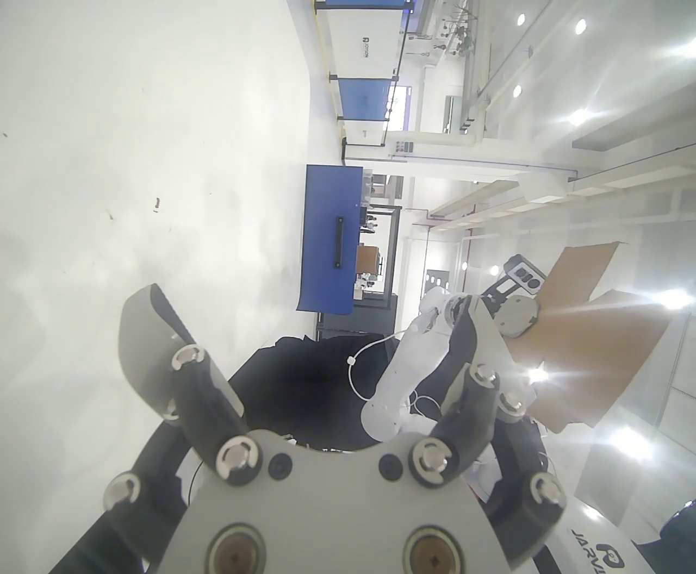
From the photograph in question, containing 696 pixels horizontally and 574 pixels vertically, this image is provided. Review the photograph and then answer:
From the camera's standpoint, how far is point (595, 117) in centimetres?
371.7

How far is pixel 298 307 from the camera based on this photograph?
744 mm

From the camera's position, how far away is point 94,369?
15.4cm

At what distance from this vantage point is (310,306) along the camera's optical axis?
29.23 inches

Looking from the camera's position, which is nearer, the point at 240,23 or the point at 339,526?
the point at 339,526

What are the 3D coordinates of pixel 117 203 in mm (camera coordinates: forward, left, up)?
(163, 145, 55)

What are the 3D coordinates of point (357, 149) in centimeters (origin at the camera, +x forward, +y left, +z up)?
(581.3, -43.4, 311.3)

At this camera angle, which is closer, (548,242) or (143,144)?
(143,144)

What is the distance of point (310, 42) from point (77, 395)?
3995 mm

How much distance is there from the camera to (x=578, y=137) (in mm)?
4050

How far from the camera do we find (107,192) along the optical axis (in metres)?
0.155

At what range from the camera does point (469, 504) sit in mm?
52

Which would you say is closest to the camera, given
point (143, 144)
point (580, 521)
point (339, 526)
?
point (339, 526)

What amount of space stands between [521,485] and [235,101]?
39.8 centimetres

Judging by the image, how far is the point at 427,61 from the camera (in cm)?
540.6

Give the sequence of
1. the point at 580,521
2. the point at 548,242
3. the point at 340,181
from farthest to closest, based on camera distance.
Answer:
1. the point at 548,242
2. the point at 340,181
3. the point at 580,521

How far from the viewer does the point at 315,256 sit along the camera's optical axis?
0.714 meters

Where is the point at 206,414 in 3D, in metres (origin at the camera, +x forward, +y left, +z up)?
(0.064, 0.033, -0.032)

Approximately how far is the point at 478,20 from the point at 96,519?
24.581 feet

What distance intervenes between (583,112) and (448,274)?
4.438 metres

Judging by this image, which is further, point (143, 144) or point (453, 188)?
point (453, 188)

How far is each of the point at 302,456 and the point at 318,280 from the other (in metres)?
0.669

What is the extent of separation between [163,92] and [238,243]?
178 mm
